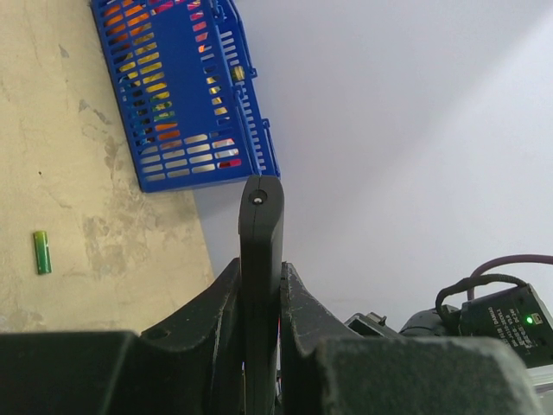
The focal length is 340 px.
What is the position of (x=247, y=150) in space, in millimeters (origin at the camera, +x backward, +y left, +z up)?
(-504, 51, 90)

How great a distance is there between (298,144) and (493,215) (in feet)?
1.52

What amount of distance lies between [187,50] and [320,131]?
14.41 inches

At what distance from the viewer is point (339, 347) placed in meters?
0.03

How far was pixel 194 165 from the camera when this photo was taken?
52.9 cm

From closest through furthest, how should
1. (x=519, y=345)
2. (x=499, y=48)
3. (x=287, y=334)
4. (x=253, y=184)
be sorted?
(x=287, y=334) → (x=253, y=184) → (x=519, y=345) → (x=499, y=48)

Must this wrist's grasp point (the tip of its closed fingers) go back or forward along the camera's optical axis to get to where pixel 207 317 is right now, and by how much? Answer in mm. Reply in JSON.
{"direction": "back", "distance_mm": 66}

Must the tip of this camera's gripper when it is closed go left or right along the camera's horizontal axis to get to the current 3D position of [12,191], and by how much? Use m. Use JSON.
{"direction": "left", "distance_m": 0.253}

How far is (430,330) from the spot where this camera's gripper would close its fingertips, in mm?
196

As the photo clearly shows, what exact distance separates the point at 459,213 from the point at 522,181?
0.15 meters

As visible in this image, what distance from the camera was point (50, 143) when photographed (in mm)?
385

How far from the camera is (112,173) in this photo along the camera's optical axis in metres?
0.49

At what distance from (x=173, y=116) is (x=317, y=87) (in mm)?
386

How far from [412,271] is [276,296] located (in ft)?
2.40

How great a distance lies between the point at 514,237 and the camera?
73.2 cm

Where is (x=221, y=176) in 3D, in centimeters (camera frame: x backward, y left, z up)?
(-52.8, 9.4, 5.2)

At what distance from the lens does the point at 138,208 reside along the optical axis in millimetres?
539

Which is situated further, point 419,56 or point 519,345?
point 419,56

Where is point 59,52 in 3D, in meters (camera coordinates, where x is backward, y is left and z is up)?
(-0.437, 0.292, 0.207)

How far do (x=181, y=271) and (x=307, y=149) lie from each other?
39.3 centimetres

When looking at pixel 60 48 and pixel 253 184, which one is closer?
pixel 253 184

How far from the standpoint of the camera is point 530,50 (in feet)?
2.35

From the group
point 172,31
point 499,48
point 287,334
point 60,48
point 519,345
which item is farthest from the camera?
point 499,48

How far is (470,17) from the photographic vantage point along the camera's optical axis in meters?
0.73

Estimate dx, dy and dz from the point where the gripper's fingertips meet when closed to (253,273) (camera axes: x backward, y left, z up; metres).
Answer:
(0.050, 0.000, 0.006)

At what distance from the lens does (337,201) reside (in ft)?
2.58

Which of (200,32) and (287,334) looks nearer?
(287,334)
